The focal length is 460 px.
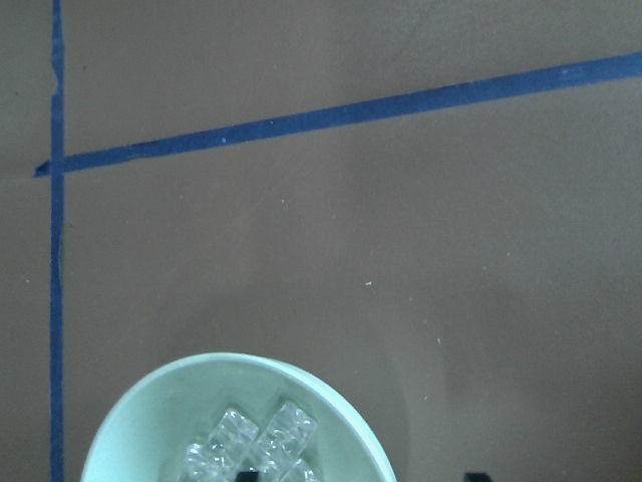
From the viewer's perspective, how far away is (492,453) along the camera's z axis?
0.20m

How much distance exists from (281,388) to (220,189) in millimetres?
108

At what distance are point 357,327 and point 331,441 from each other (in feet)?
0.17

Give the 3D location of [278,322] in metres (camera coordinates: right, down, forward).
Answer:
(-0.022, 0.042, 0.231)

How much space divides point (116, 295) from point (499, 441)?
0.685 ft

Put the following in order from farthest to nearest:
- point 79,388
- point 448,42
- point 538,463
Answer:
point 79,388 → point 448,42 → point 538,463

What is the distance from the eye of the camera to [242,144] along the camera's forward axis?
9.67 inches

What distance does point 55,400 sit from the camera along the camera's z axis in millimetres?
268

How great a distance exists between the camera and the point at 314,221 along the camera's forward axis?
0.23 m

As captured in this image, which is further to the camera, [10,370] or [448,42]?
[10,370]

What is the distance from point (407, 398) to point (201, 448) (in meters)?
0.10

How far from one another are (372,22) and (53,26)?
0.21 meters

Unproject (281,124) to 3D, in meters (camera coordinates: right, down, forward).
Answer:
(-0.021, -0.060, 0.240)

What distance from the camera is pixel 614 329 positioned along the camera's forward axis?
188 mm

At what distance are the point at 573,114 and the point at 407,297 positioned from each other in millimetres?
107

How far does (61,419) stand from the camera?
10.46 inches

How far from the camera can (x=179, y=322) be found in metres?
0.25

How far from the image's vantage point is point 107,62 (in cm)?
27.8

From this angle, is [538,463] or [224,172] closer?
[538,463]

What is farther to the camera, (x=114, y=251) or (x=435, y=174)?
(x=114, y=251)

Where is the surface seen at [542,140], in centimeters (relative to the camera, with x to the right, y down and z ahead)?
(9.6, -4.3, 20.2)

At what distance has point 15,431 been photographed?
275 millimetres

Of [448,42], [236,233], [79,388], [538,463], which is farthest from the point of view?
[79,388]
